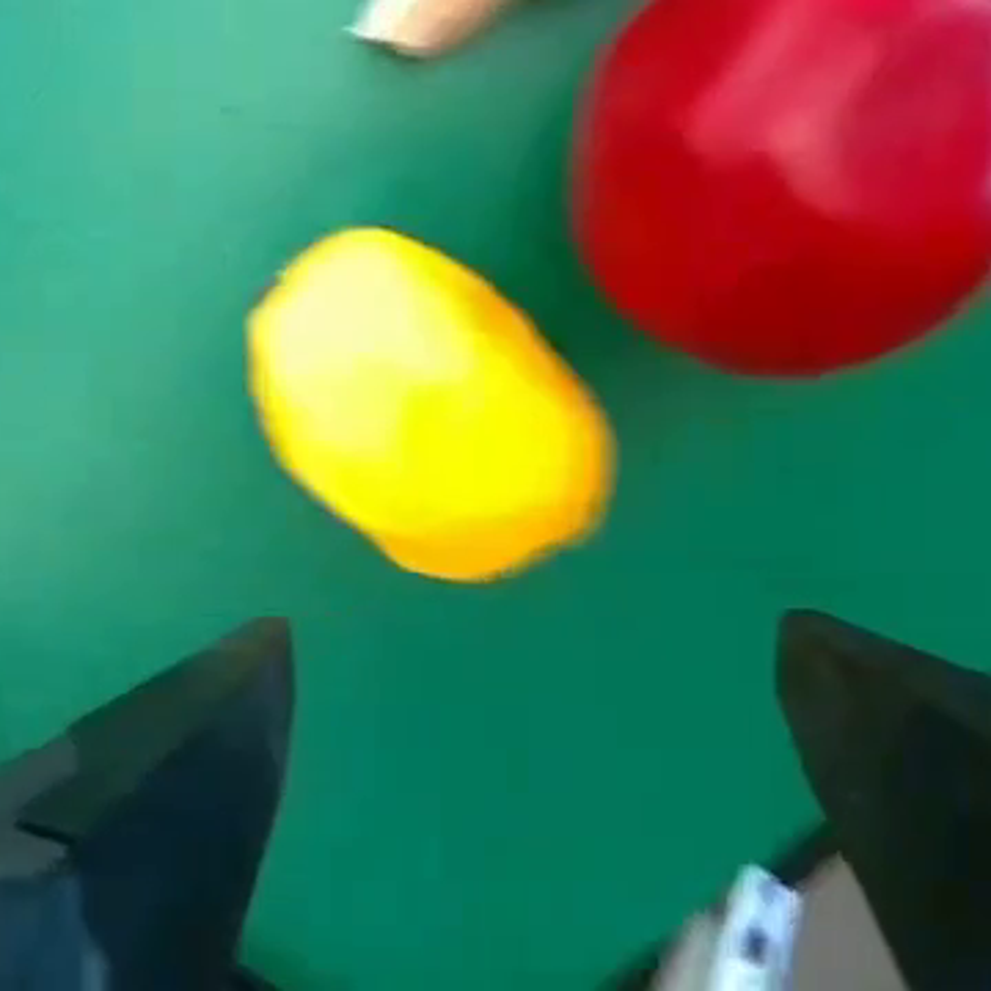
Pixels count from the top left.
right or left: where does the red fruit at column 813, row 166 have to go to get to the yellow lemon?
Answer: left
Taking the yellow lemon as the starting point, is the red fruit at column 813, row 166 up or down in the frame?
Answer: up
